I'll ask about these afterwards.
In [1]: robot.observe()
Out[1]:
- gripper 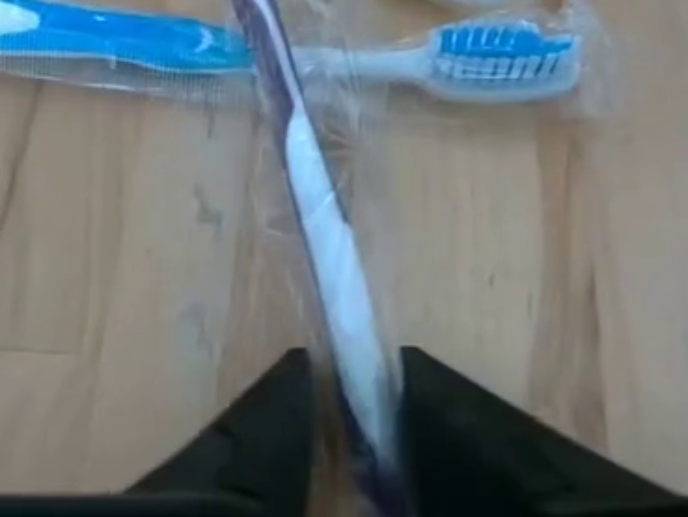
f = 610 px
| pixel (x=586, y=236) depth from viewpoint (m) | 0.119 |
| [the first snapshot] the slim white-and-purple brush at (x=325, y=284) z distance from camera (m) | 0.103 |
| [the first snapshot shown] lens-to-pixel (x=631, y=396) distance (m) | 0.109 |
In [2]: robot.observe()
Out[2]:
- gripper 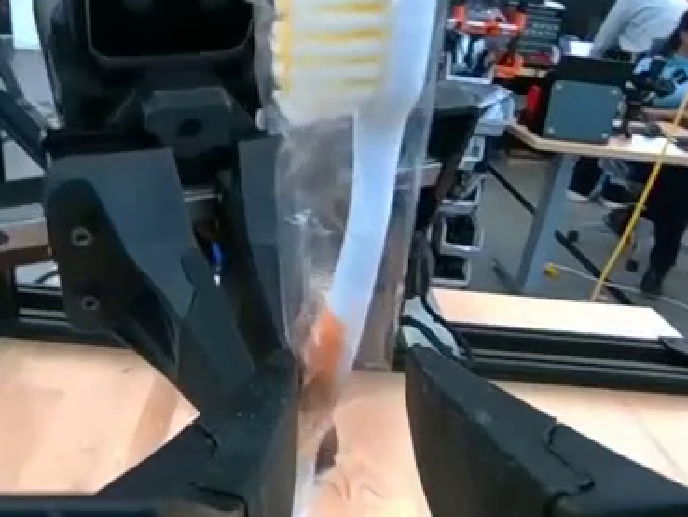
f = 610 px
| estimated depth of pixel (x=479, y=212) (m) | 3.478 |
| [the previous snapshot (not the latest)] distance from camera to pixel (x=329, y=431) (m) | 0.100 |
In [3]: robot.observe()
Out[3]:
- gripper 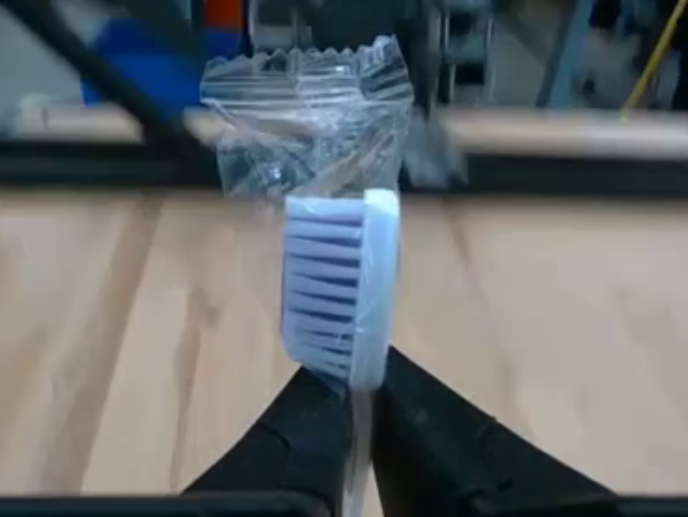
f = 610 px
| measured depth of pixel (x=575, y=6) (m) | 2.294 |
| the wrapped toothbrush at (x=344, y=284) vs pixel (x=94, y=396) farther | pixel (x=94, y=396) |
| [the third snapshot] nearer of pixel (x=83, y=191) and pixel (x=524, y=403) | pixel (x=524, y=403) |
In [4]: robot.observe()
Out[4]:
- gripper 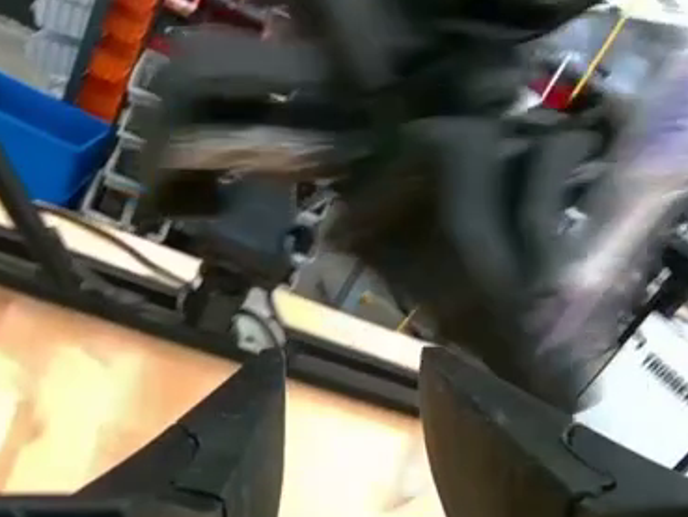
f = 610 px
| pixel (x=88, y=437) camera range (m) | 0.410 |
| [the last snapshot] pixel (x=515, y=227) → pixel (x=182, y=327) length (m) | 0.443 |
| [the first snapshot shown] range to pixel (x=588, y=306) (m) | 0.114 |
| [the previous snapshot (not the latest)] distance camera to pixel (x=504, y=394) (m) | 0.356 |
